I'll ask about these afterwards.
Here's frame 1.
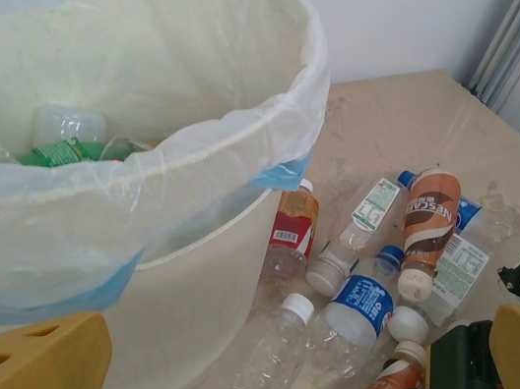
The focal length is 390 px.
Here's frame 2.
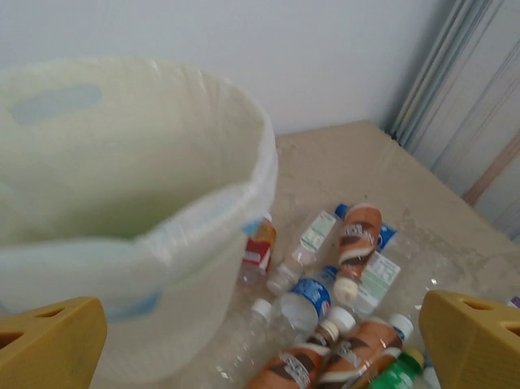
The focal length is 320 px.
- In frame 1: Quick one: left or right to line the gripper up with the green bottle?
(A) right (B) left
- (B) left
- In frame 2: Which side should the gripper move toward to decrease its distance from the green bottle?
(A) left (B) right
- (B) right
